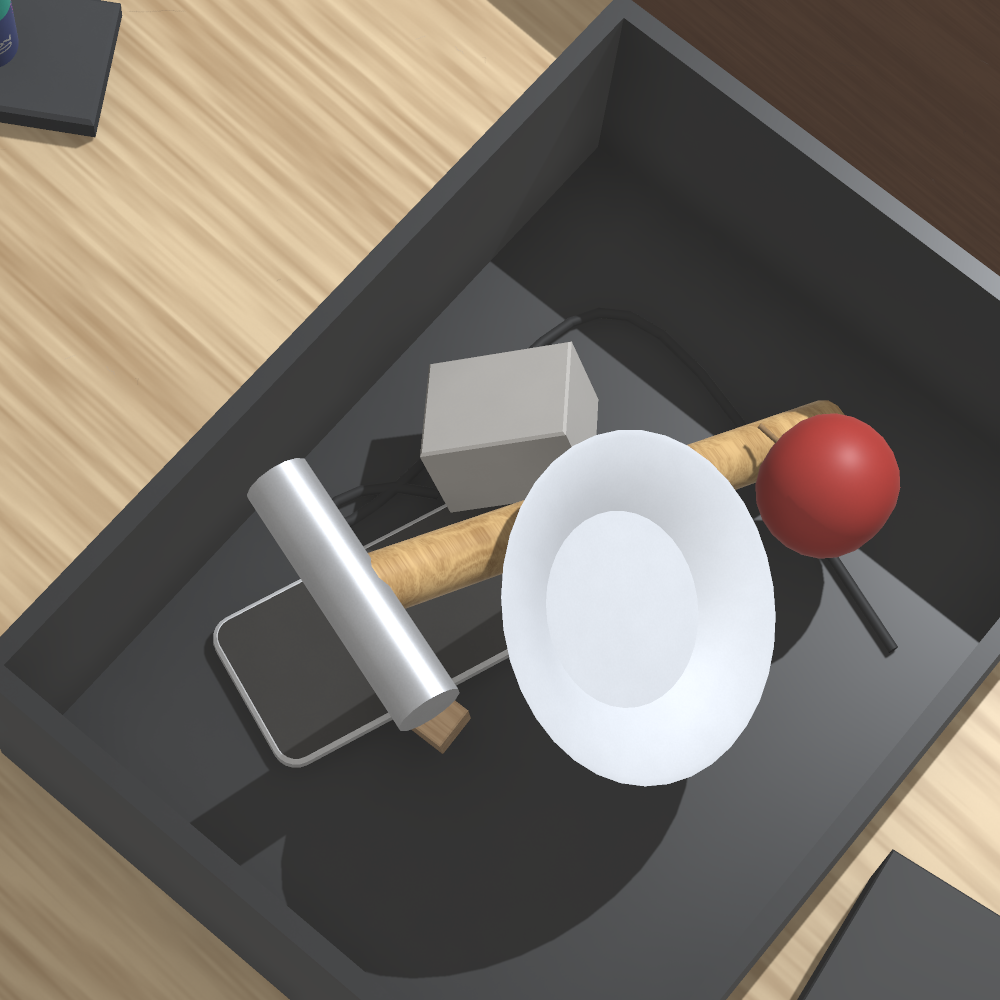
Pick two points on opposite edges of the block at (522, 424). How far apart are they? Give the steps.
Physical size ≈ 8.1 cm
Edges: (421, 441), (597, 413)
Size in the image = √((597 − 421)² + (441 − 413)²) = 178 px
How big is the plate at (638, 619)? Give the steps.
Physical size ≈ 14.2 cm
Edges: (624, 430), (652, 785)
Size in the image = √((652 − 624)² + (785 − 430)²) = 356 px
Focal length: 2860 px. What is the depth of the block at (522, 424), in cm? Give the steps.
Distance = focal length × physical size ÷ size in the image = 2860 × 8.1 ÷ 178 = 130.1 cm
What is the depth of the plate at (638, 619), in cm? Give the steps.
Distance = focal length × physical size ÷ size in the image = 2860 × 14.2 ÷ 356 = 114.1 cm
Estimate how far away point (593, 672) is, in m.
1.142
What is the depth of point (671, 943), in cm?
119.8
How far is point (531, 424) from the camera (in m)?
1.199
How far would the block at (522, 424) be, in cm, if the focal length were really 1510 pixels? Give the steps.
Distance = focal length × physical size ÷ size in the image = 1510 × 8.1 ÷ 178 = 68.7 cm
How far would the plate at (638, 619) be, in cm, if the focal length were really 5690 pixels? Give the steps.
Distance = focal length × physical size ÷ size in the image = 5690 × 14.2 ÷ 356 = 227.0 cm
